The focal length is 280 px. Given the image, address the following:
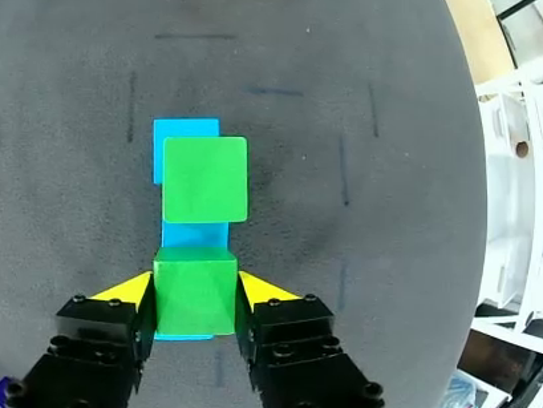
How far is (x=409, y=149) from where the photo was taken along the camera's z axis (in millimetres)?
201

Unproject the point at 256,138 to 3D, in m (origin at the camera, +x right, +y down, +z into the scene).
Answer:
(-0.008, -0.038, 0.160)

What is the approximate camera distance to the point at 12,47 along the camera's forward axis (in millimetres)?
103

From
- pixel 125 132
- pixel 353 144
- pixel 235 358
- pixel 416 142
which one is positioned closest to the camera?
pixel 125 132

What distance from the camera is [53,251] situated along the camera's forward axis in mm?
124

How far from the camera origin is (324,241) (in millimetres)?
177

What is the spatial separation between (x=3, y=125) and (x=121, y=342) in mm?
158

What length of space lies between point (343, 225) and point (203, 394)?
0.147 m

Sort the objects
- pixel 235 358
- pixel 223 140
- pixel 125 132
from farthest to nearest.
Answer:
pixel 235 358 → pixel 125 132 → pixel 223 140

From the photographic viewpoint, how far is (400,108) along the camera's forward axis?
0.198 metres

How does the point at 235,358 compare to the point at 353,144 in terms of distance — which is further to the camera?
the point at 353,144

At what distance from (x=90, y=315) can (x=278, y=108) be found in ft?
0.482

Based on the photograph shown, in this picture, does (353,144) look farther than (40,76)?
Yes

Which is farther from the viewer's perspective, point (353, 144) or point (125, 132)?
point (353, 144)

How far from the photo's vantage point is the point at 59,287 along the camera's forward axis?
0.125m

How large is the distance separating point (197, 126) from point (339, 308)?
0.151 meters

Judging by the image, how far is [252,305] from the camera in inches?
3.17

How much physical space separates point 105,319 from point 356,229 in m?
0.161

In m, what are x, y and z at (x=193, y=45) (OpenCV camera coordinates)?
(-0.044, -0.096, 0.146)

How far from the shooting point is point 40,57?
0.371 feet

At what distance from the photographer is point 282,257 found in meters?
0.168

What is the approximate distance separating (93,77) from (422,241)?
26.6 centimetres

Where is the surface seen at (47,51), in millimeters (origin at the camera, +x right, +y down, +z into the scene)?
(-136, -96, 114)
